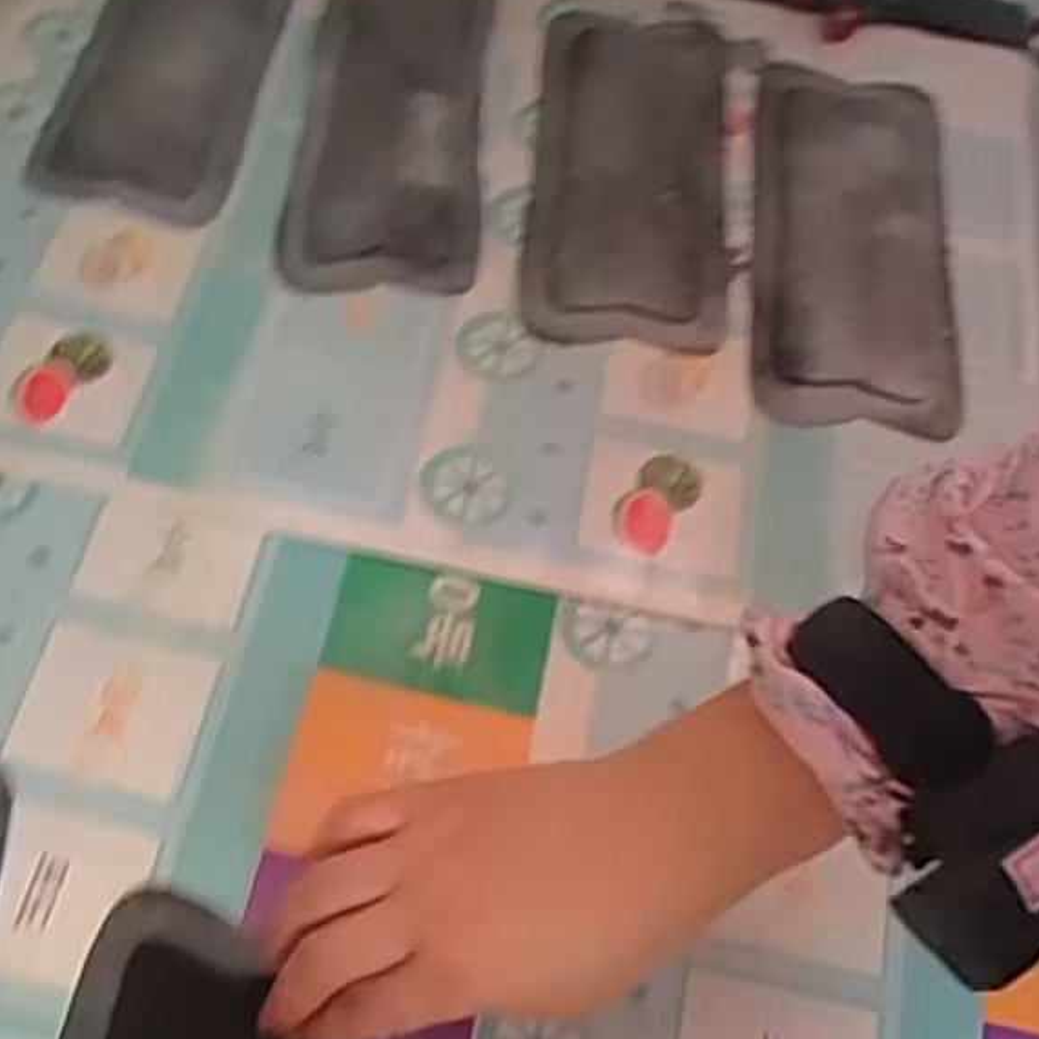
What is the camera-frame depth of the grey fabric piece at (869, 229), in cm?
56.0
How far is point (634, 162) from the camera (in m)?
0.569
